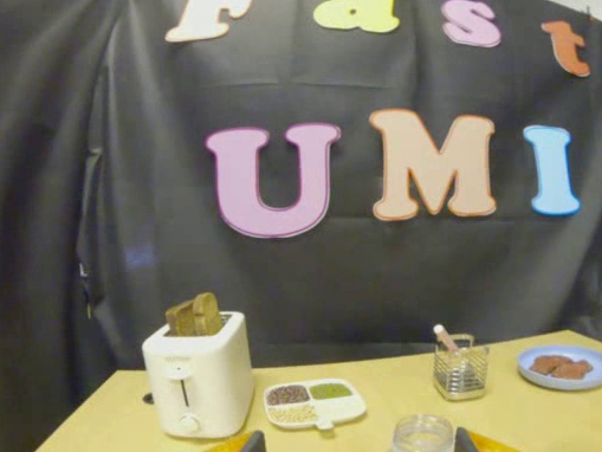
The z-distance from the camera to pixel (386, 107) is 35 inches.
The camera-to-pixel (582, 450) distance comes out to 13 inches.
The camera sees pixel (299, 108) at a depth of 35 inches.
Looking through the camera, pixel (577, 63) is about 38 inches away.
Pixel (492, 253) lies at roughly 36 inches from the camera.
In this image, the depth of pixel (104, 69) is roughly 34 inches.
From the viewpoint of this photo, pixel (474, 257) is 36 inches away.
